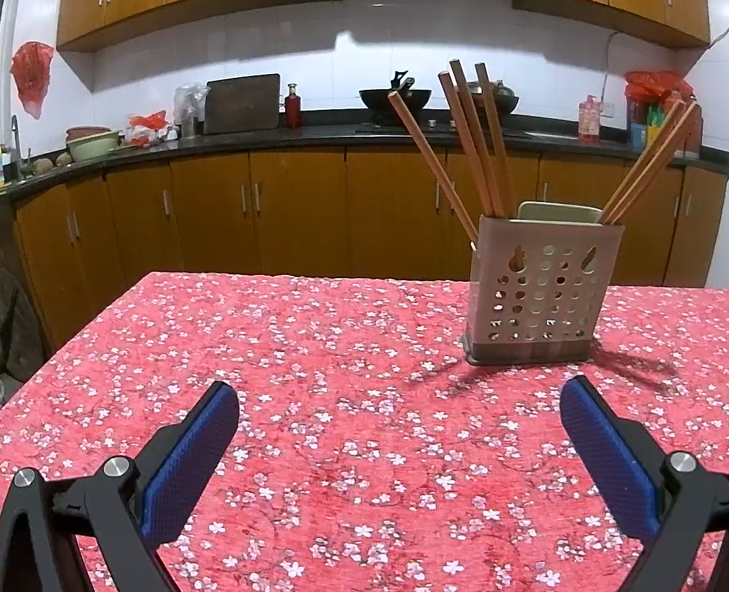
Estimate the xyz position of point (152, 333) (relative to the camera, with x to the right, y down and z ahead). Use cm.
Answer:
(-24.6, 4.6, 40.2)

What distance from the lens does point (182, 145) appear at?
4.886 feet

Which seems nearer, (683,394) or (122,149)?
(683,394)

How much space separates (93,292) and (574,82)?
8.585 feet

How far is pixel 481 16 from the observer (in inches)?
60.66

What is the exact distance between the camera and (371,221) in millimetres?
1485

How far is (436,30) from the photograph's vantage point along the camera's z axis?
62.85 inches

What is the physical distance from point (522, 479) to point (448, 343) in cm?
17.8

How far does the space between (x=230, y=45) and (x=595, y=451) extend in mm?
2237

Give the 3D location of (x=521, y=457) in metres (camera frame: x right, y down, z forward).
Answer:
(0.110, 0.119, 0.246)

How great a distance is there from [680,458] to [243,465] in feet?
0.853

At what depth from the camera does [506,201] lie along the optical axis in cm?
28.2

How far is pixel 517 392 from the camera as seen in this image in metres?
0.312

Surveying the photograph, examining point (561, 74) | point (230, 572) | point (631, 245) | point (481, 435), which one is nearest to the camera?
point (230, 572)

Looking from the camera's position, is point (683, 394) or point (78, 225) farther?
point (78, 225)

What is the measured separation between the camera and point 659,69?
151.6 centimetres

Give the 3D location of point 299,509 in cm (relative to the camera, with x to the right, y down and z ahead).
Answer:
(-4.4, 13.6, 21.9)

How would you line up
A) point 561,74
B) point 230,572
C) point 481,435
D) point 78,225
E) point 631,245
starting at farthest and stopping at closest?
point 561,74, point 631,245, point 78,225, point 481,435, point 230,572

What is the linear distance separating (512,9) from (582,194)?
1.095 m

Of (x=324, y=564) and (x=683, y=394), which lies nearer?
(x=324, y=564)

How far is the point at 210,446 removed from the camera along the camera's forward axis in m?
0.096

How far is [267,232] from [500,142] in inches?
53.80

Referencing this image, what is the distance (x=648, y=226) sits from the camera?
4.640 ft
